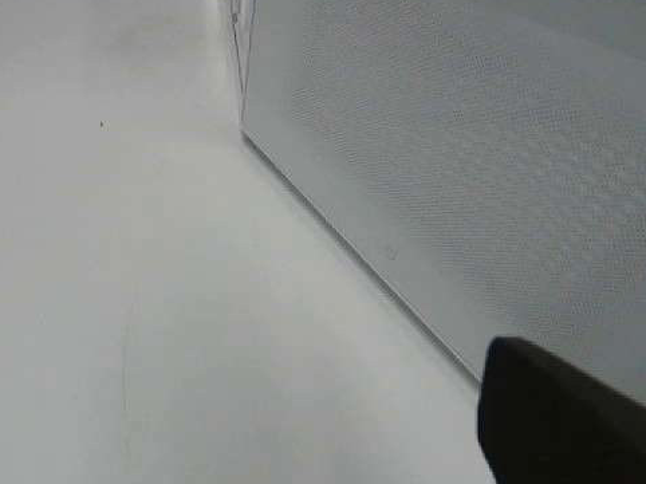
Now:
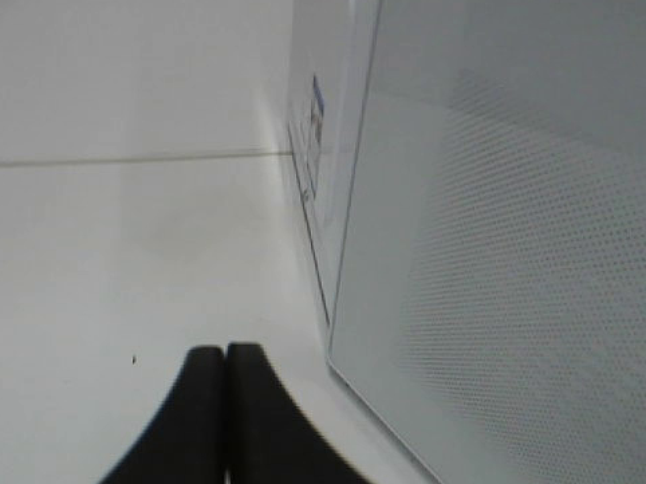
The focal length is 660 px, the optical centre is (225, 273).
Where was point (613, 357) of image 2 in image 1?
[382, 73]
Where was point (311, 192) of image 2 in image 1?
[239, 11]
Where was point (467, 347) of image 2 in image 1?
[319, 91]
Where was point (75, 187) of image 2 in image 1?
[49, 4]
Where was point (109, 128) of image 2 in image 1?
out of view
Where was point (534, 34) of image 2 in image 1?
out of view
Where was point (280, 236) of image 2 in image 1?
[215, 50]
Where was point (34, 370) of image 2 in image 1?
[29, 129]
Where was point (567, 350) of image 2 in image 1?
[364, 76]
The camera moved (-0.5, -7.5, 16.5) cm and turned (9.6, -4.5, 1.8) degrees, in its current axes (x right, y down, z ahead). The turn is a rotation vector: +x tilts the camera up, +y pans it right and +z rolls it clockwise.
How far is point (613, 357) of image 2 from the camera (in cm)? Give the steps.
In image 1: (382, 73)
Lens distortion: small
With the camera's turn undone = (382, 73) rotated by (-9.6, 4.5, -1.8) degrees = (427, 181)
Parallax in x = 427 - 613 = -186 px
Pixels from centre = 427 - 225 = 202 px
Depth = (focal length · move right - pixels from centre · move ahead) / parallax = (660 · (-0.5) - 202 · 16.5) / (-186) = (-330 - 3333) / (-186) = -3663 / (-186) = 19.7 cm
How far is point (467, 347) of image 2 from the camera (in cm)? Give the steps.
In image 1: (319, 91)
Lens distortion: small
With the camera's turn undone = (319, 91) rotated by (-9.6, 4.5, -1.8) degrees = (365, 201)
Parallax in y = 201 - 347 = -146 px
Pixels from centre = 201 - 273 = -72 px
Depth = (focal length · move down - pixels from centre · move ahead) / parallax = (660 · (-7.5) - (-72) · 16.5) / (-146) = (-4950 - (-1188)) / (-146) = -3762 / (-146) = 25.8 cm
